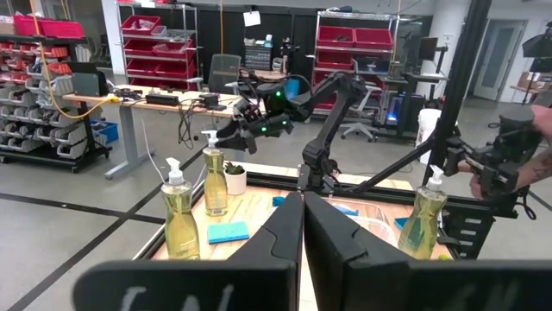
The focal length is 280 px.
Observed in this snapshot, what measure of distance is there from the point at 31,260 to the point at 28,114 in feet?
5.100

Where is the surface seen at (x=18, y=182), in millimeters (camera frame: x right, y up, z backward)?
(-2322, -219, -2472)

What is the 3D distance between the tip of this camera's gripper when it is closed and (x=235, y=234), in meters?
0.648

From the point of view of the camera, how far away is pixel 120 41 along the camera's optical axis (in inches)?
198.43

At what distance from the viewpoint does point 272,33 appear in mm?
4725

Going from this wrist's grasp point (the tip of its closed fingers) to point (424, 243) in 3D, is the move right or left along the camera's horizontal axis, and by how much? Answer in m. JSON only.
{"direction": "right", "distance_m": 0.320}

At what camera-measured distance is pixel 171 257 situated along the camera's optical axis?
1.980ft

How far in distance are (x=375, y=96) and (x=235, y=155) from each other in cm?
250.0

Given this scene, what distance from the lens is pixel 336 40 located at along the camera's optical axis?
4310mm

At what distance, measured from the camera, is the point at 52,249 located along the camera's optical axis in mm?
1771

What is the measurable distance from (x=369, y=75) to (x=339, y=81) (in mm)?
3691

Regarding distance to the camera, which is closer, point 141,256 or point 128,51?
point 141,256

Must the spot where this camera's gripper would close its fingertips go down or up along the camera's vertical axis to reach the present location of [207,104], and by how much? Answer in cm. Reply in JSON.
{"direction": "up", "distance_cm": 44.6}

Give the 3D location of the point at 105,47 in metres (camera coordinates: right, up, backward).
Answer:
(-3.305, 2.107, -5.295)

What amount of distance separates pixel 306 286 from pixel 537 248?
2404mm

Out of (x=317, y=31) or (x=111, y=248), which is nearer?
(x=111, y=248)

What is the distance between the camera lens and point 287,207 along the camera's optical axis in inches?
3.50

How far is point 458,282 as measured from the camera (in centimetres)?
3.5

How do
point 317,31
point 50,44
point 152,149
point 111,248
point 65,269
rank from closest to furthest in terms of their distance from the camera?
point 65,269 → point 111,248 → point 50,44 → point 152,149 → point 317,31

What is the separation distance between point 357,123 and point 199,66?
2.958m

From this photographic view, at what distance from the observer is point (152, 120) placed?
432.1 cm

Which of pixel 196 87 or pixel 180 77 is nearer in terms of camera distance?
pixel 196 87

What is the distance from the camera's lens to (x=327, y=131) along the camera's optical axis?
92.4 cm

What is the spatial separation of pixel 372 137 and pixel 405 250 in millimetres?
3589

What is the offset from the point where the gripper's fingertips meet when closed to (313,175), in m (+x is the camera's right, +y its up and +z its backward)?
(0.109, -0.041, -0.843)

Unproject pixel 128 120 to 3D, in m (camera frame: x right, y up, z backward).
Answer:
(-1.490, 0.375, -2.770)

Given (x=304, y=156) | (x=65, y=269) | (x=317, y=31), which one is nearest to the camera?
(x=304, y=156)
